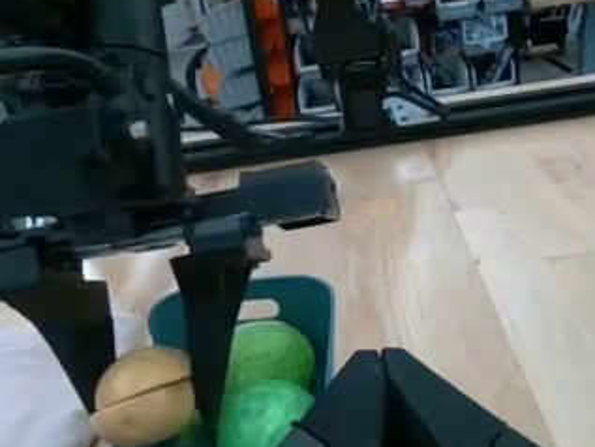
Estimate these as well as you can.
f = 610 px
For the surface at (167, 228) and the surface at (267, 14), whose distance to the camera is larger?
The surface at (267, 14).

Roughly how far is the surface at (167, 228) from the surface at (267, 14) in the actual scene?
250.5 centimetres.

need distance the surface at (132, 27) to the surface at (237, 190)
8.5 centimetres.

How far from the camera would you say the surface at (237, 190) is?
24.0 centimetres.

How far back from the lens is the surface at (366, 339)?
37.6 centimetres.

